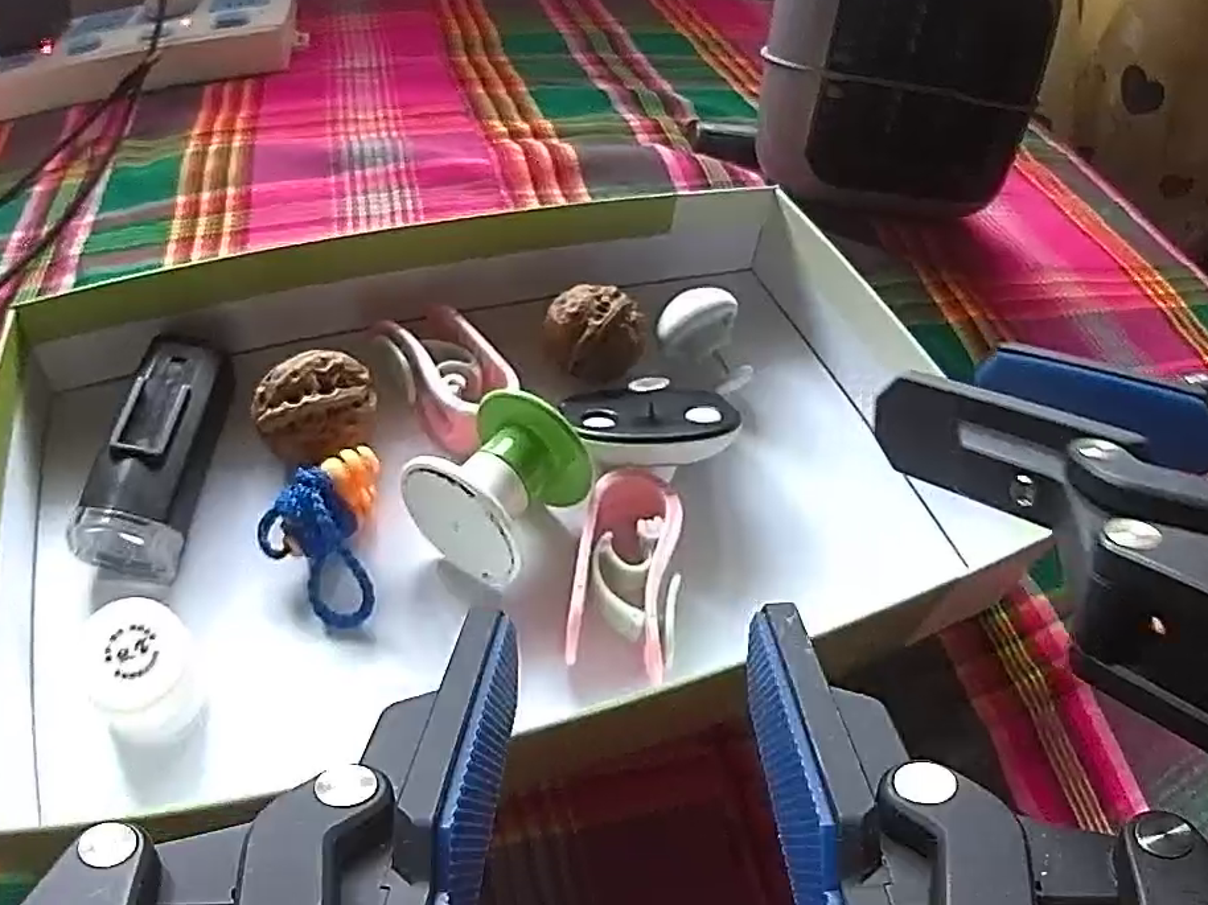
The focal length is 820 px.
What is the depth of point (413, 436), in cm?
20.8
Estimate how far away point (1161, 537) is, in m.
0.08
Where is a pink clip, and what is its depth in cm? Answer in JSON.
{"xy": [633, 510], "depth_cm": 18.4}
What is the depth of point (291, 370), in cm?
18.2
